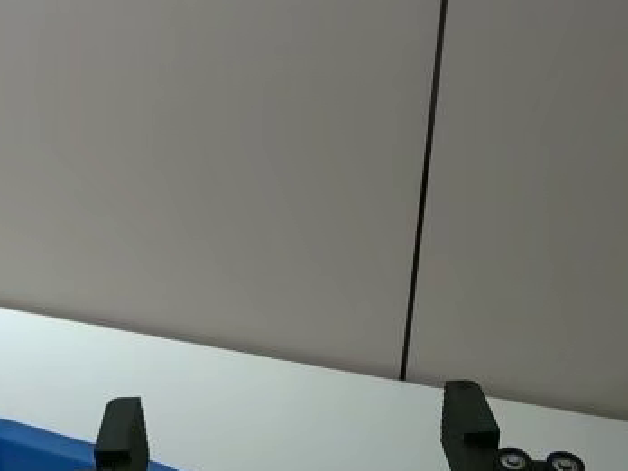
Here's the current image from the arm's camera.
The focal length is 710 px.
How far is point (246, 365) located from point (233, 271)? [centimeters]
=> About 7.7 cm.
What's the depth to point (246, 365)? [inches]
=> About 22.7 in.
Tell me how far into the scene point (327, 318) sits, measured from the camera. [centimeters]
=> About 57.3 cm.
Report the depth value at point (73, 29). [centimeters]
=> About 53.2 cm.
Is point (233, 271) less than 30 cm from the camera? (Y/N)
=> N.
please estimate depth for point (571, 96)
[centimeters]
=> About 46.6 cm.
